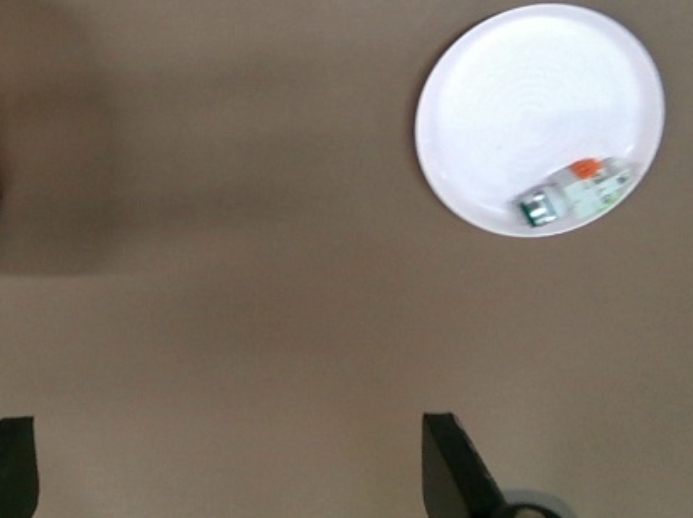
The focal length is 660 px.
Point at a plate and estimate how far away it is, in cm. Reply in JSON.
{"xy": [549, 85], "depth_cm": 51.1}
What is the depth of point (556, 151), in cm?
52.5
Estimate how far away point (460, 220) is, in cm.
55.4
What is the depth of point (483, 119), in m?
0.524
